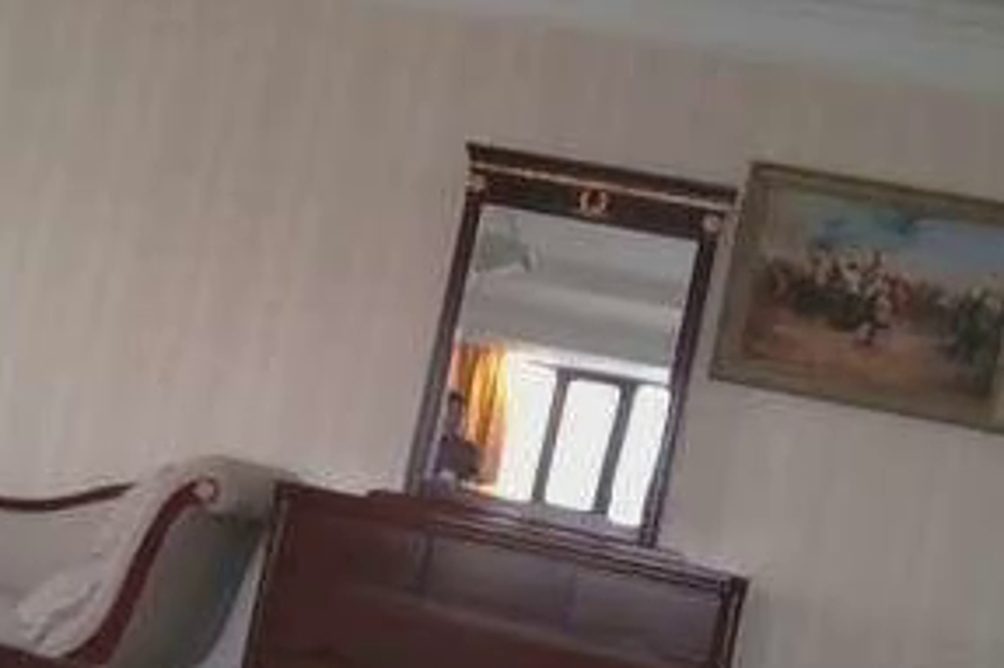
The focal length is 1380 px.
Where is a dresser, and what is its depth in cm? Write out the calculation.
Position in the image: (561, 634)
Edges: (260, 592), (727, 660)
Span in the image = sqrt((727 - 260)^2 + (660 - 592)^2) = 472 px
Real span ≈ 109.0 cm
Depth = focal length * real span / span in the image = 1380 * 109.0 / 472 = 318.7 cm
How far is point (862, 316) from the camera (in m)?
3.519
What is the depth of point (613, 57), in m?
3.649
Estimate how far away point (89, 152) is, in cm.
381.1
